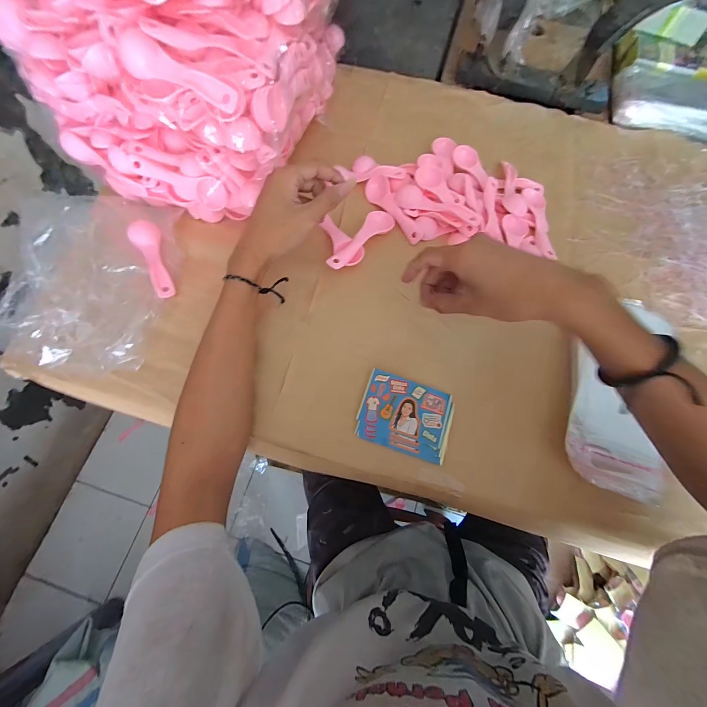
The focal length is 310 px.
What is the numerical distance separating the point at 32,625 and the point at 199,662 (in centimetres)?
146.3

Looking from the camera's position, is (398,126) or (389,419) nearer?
(389,419)

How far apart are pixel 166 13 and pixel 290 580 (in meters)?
1.34

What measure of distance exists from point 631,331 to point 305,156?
0.43 meters

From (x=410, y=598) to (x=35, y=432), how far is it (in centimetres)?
119.6

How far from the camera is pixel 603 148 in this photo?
473 millimetres

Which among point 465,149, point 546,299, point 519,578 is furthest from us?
point 519,578

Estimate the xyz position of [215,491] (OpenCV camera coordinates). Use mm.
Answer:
(-132, 132, 297)

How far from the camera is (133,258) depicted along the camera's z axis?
1.220ft

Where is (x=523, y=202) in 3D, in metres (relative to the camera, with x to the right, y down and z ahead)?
(0.225, -0.200, 0.412)

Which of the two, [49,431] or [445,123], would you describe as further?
[49,431]

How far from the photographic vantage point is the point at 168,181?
377mm

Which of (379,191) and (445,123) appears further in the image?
(445,123)

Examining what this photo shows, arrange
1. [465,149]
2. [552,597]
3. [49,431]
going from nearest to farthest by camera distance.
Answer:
[465,149]
[552,597]
[49,431]

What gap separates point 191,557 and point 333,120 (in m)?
0.56

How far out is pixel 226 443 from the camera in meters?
0.30

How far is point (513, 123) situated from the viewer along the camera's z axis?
0.48m

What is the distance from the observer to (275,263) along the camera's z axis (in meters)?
0.38

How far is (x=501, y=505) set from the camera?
34.1 cm

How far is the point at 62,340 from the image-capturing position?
0.34 m

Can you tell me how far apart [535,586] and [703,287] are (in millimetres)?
492

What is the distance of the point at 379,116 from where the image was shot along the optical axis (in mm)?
478

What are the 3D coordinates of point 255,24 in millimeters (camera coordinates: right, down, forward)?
(-96, -325, 307)
